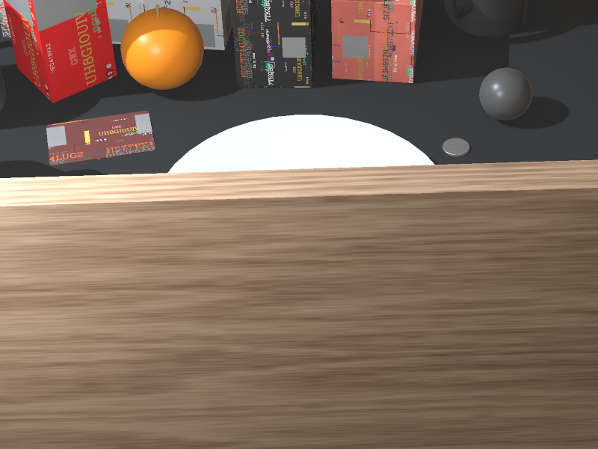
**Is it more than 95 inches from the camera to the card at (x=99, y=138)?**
No

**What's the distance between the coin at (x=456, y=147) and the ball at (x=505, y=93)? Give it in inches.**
From the coin at (x=456, y=147) to the ball at (x=505, y=93) it is 2.3 inches.

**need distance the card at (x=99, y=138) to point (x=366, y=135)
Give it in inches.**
distance from the card at (x=99, y=138) to point (x=366, y=135) is roughly 8.7 inches

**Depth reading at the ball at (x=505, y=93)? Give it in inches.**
The camera sees the ball at (x=505, y=93) at a depth of 41.2 inches.

